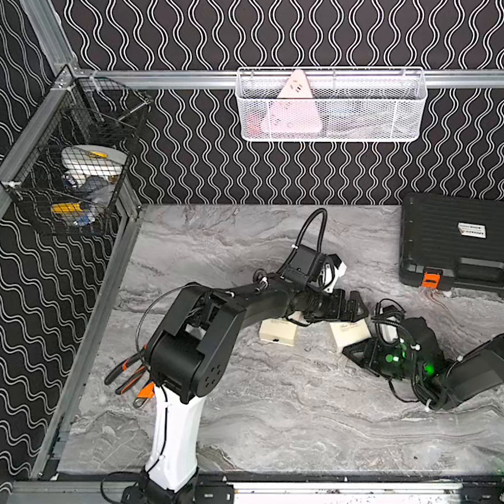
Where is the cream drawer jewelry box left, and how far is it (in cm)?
(272, 330), 95.5 cm
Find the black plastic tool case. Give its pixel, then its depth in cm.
(446, 243), 106.5 cm
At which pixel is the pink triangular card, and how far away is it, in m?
(296, 111), 0.878 m
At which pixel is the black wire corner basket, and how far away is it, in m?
(69, 175), 0.845 m
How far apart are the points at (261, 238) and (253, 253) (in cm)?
5.8
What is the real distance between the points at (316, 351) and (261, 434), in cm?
20.6
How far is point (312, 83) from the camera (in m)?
0.94
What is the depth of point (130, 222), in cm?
127.0
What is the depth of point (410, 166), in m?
1.17
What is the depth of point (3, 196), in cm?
71.0
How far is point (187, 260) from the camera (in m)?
1.12
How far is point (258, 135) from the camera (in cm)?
92.8
